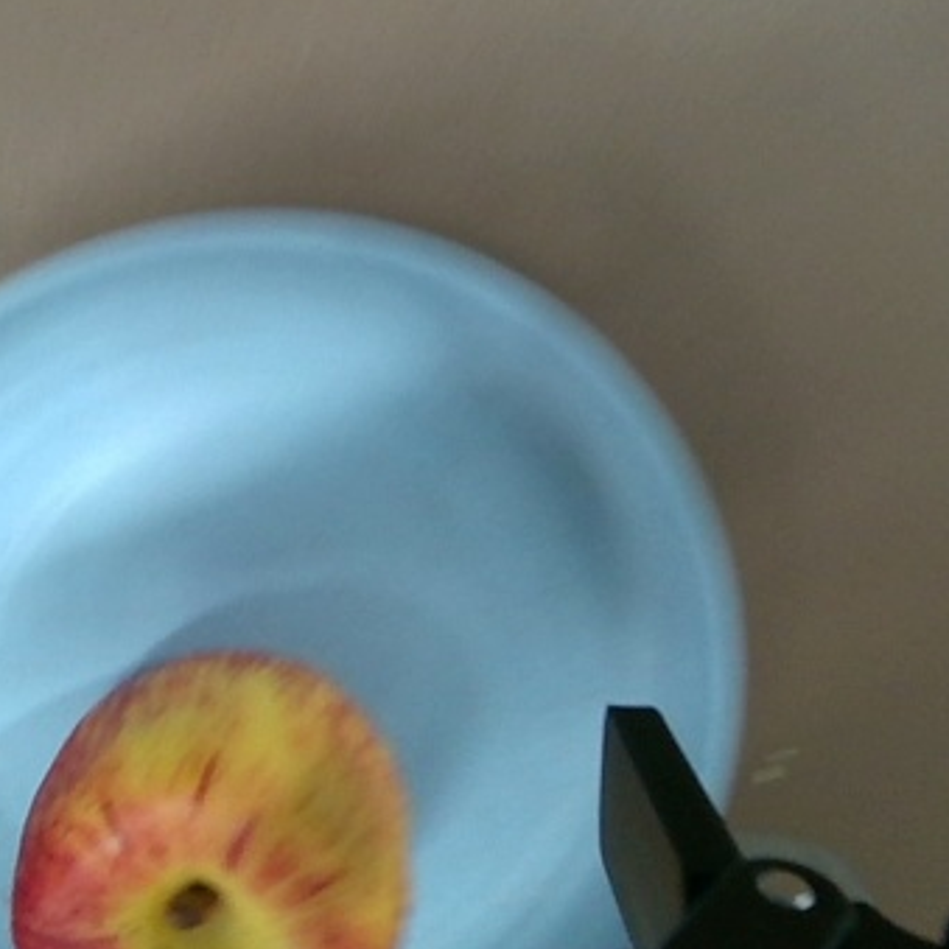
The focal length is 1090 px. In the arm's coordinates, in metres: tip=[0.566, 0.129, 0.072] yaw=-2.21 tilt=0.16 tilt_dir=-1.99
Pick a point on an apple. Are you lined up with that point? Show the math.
Apple: pixel (208, 835)
Spot straight below the gripper: (269, 699)
Error right in the picture ≈ -0.012 m
Error up in the picture ≈ -0.017 m
Picture right, in the arm's axes = (cos(yaw), sin(yaw)) = (cos(-2.21), sin(-2.21)) = (-0.597, -0.803)
Picture up, in the arm's axes = (-sin(yaw), cos(yaw)) = (0.803, -0.597)
Move = error right * picture right + error up * picture up = -0.012 * (-0.597, -0.803) + (-0.017) * (0.803, -0.597) = (-0.006, 0.020) m
Target = tip + move = (0.566, 0.129) + (-0.006, 0.020) = (0.560, 0.149) m
Length of the move = sqrt((-0.006)^2 + 0.020^2) = 0.021 m
Lined up (within 0.02 m)? 0.021 >= 0.02, so no
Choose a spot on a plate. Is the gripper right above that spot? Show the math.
Plate: pixel (230, 432)
Spot straight below the gripper: (269, 699)
Error right in the picture ≈ -0.004 m
Error up in the picture ≈ 0.043 m
Picture right, in the arm's axes = (cos(yaw), sin(yaw)) = (cos(-2.21), sin(-2.21)) = (-0.597, -0.803)
Picture up, in the arm's axes = (-sin(yaw), cos(yaw)) = (0.803, -0.597)
Move = error right * picture right + error up * picture up = -0.004 * (-0.597, -0.803) + 0.043 * (0.803, -0.597) = (0.037, -0.022) m
Target = tip + move = (0.566, 0.129) + (0.037, -0.022) = (0.603, 0.107) m
Length of the move = sqrt(0.037^2 + (-0.022)^2) = 0.043 m
Lined up (within 0.02 m)? 0.043 >= 0.02, so no
